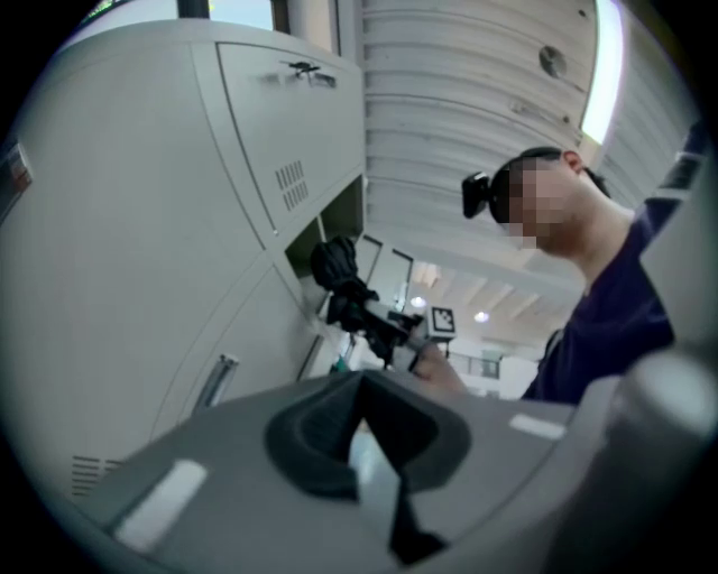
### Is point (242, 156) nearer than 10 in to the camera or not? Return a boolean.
True

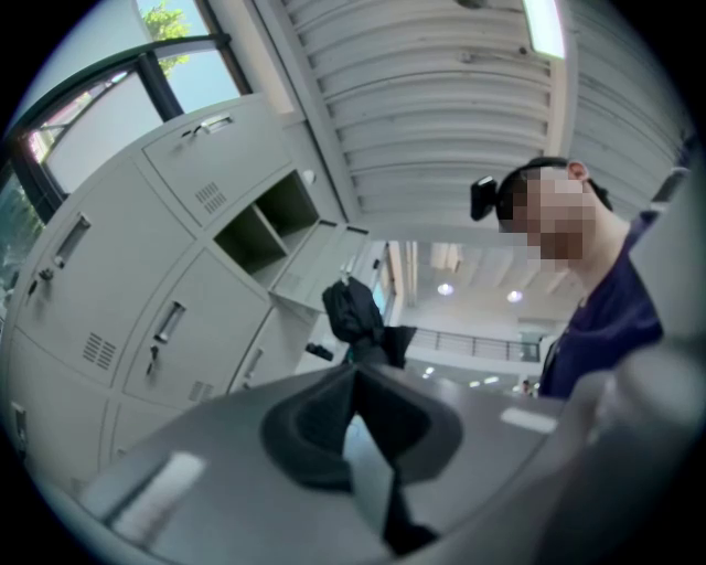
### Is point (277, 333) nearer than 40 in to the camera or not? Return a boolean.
True

